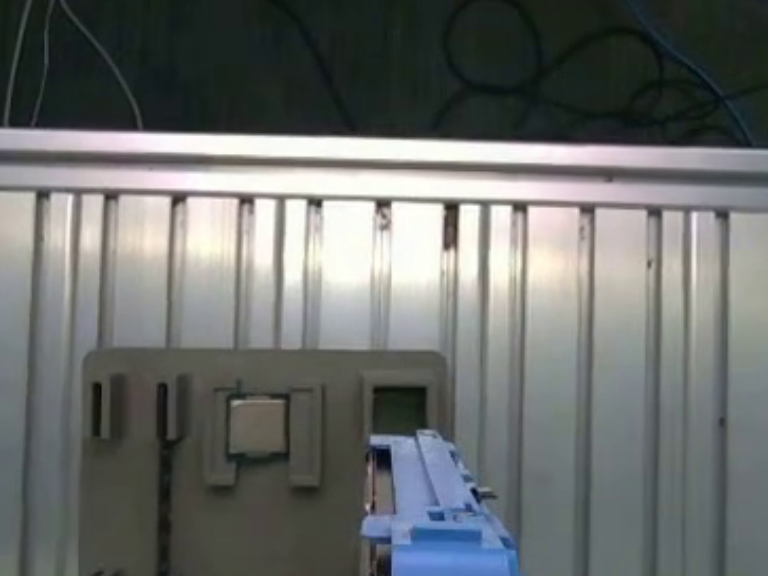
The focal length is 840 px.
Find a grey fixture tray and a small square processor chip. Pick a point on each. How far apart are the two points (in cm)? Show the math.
Grey fixture tray: pixel (140, 494), depth ≈ 47.5 cm
Small square processor chip: pixel (259, 424), depth ≈ 46.9 cm
Offset in the image plane ≈ 7.9 cm
Depth offset = 47.5 − 46.9 = 0.6 cm
Total distance = √(offset in the image plane² + depth offset²) = √(7.9² + 0.6²) = 7.9 cm
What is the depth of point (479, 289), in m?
0.495
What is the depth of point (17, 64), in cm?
135.7
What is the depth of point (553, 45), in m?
1.352
